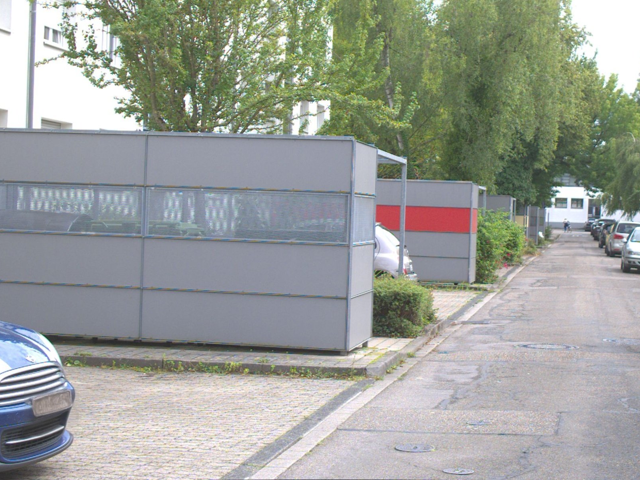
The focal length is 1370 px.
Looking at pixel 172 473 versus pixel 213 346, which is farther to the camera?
pixel 213 346

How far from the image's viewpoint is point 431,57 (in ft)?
144

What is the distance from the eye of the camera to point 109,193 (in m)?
14.7

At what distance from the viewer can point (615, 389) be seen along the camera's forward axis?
12440 millimetres

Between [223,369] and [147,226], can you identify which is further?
[147,226]

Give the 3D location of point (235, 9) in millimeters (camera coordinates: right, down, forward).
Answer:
(-1199, -3257, 19466)

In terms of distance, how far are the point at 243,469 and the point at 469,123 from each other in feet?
127

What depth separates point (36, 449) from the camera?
24.7 ft

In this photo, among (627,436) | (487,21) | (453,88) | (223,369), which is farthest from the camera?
(453,88)

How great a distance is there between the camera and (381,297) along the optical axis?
17.5m

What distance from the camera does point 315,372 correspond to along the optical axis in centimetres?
1326

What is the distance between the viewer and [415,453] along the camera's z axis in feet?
29.8

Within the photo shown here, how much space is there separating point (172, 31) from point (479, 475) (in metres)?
12.4

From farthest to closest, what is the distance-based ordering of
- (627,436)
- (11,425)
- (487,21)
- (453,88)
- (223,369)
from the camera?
(453,88), (487,21), (223,369), (627,436), (11,425)

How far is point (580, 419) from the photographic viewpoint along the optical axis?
1065cm

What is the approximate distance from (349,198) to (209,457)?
19.5 ft

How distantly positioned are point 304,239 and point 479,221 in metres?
16.0

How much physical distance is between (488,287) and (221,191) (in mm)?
15793

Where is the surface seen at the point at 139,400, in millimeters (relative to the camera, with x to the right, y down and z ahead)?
(-1502, 1322, 11364)

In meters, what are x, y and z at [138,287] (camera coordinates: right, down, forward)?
(-1.95, 0.50, 14.71)

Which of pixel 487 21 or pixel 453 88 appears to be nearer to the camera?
pixel 487 21

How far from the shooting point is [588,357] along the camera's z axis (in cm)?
1525

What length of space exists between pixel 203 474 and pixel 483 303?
1732 cm
